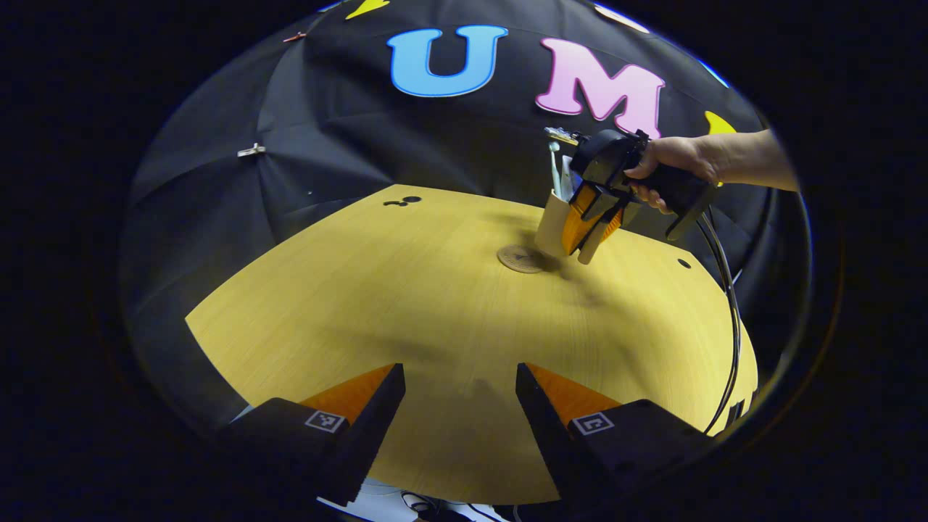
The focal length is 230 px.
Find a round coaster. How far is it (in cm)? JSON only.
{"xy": [520, 258], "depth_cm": 39.7}
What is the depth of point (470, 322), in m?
0.265
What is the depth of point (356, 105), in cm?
46.5
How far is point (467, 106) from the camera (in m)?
0.463
